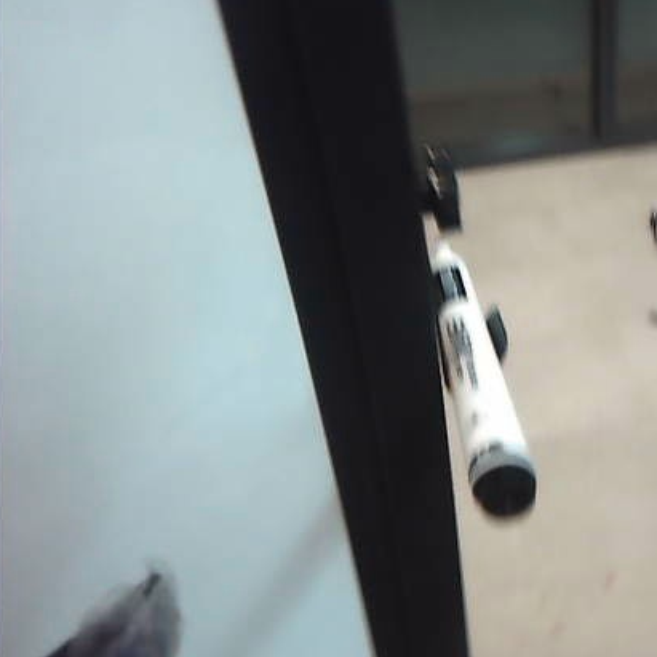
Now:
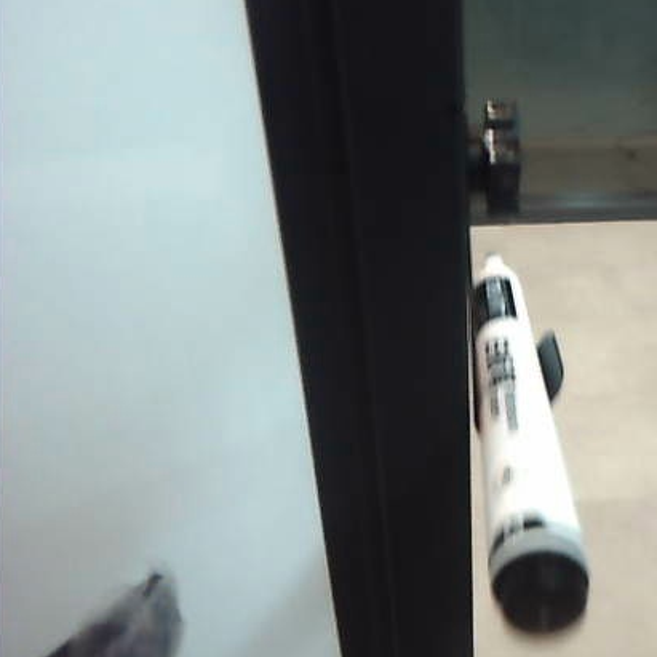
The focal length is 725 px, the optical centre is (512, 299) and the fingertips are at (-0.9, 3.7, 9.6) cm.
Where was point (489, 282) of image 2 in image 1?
[443, 272]
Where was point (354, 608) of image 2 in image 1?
[360, 531]
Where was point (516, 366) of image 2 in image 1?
[472, 339]
